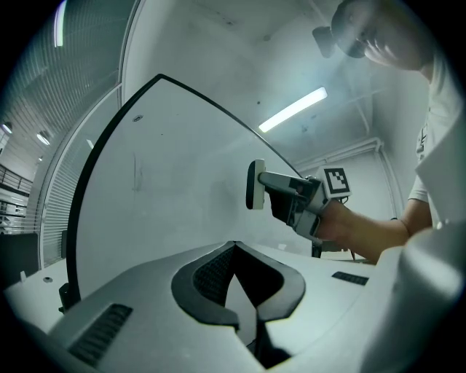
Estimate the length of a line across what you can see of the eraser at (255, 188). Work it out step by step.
True span ≈ 10.5 cm
Edges: (254, 209), (257, 159)
Span in pixels = √((257 - 254)² + (209 - 159)²) = 50 px
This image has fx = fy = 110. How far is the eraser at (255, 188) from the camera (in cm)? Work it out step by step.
Distance from the camera = focal length · true span / span in pixels = 110 · 10.5 / 50 = 23.1 cm
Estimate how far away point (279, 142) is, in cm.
217.9
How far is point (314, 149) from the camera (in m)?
2.066
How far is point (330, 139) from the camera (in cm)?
171.0
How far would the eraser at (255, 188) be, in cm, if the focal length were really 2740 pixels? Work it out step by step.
Distance from the camera = focal length · true span / span in pixels = 2740 · 10.5 / 50 = 575.4 cm
